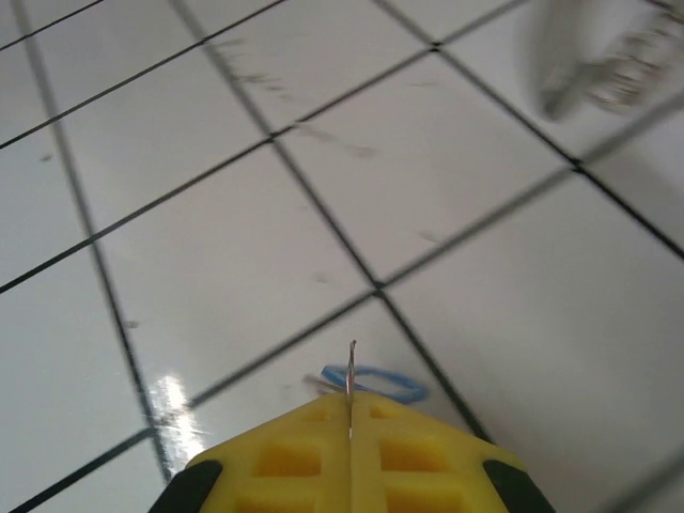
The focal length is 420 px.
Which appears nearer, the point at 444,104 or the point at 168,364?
the point at 168,364

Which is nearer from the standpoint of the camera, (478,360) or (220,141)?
(478,360)

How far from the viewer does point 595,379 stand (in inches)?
5.54

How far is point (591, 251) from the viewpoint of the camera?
0.527 feet

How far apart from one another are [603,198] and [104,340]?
21.5cm

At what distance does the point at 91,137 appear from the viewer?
235 millimetres

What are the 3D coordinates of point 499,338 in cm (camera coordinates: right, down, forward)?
(5.7, 2.8, 15.2)

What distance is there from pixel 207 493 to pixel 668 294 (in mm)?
165

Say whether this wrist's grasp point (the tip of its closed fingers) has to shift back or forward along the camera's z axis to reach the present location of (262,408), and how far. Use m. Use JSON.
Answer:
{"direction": "forward", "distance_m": 0.061}

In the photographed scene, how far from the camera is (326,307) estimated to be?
0.168m

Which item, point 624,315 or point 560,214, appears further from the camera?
point 560,214

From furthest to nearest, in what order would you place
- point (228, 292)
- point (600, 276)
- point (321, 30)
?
point (321, 30) → point (228, 292) → point (600, 276)

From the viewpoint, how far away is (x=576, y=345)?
0.146 m

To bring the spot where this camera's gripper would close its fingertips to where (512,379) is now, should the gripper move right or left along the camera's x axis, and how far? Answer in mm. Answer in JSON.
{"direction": "right", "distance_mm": 57}

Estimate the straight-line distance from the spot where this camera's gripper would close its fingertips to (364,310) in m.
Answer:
0.073

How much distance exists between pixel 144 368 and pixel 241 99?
0.146 m

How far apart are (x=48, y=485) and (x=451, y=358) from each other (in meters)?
0.155

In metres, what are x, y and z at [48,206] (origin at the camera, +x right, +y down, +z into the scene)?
(-0.152, -0.028, 0.217)

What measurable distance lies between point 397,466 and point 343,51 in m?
0.222

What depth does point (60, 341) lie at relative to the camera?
180 millimetres

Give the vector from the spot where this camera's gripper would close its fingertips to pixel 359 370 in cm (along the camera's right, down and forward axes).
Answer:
(0.4, 0.6, 6.1)

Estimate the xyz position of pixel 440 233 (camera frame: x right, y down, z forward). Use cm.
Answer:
(4.1, -1.1, 17.4)

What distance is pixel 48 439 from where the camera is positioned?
16.1cm

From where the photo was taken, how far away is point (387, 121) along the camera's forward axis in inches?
8.11

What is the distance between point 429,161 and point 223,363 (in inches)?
4.87

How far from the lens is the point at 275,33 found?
0.251m

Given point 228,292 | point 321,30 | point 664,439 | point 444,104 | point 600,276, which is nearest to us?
point 664,439
